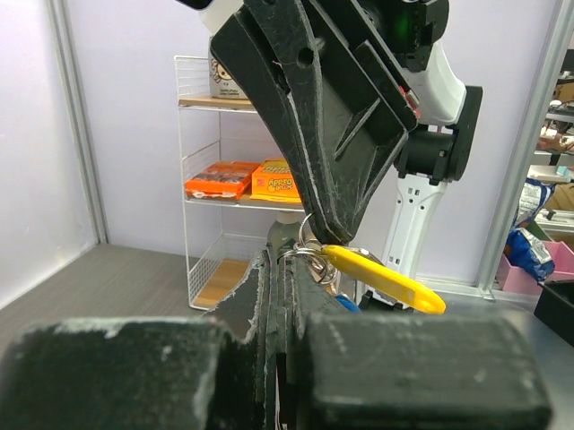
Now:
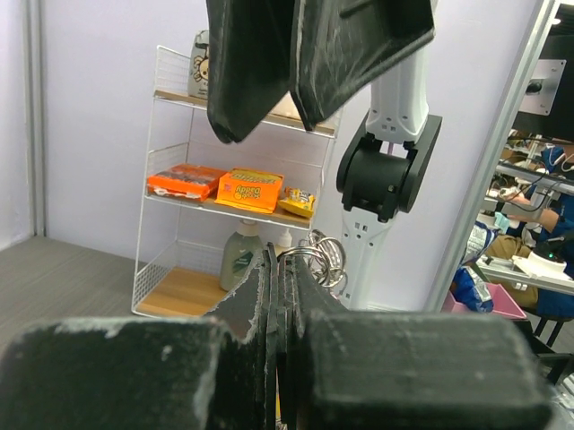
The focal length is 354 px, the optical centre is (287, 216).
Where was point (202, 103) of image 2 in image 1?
[225, 105]
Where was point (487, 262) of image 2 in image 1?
[548, 216]
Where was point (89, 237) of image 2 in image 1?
[144, 240]
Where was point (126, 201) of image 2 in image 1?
[171, 202]
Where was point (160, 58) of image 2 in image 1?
[179, 68]
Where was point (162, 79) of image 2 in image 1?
[184, 87]
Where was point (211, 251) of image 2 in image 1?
[256, 241]
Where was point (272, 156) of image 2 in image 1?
hidden
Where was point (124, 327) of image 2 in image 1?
on the gripper
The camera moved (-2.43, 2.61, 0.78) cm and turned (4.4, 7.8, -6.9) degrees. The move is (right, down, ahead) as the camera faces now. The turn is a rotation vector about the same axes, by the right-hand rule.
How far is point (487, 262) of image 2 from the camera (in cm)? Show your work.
Match in image 1: (548, 216)
Lens distortion: small
With the camera's turn undone = (548, 216) rotated by (-4.4, -7.8, 6.9) degrees = (478, 268)
Parallax in x = 478 - 487 = -9 px, too small to triangulate
Depth by eye: about 130.9 cm
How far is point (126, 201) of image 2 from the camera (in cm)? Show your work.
Match in image 1: (171, 202)
Lens distortion: small
With the camera's turn undone = (171, 202) rotated by (-4.4, -7.8, 6.9) degrees = (116, 212)
Parallax in y = 212 - 201 = 11 px
Pixels from centre = 212 - 216 = -4 px
Depth = (focal length * move down - pixels from centre * move ahead) / parallax = (354 * 2.61 - (-4) * 0.78) / 11 = (923.94 - (-3.12)) / 11 = 927.06 / 11 = 84.3 cm
